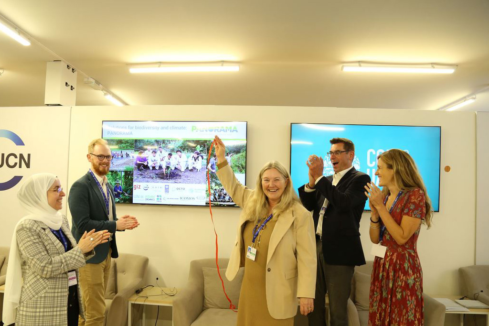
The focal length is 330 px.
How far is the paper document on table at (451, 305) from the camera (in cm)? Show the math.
Endpoints: (433, 298), (466, 311)
Real span: about 35.0 cm
Span in the image = sqrt((466 - 433)^2 + (311 - 298)^2) = 35 px
Depth = focal length * real span / span in the image = 330 * 35.0 / 35 = 330.0 cm
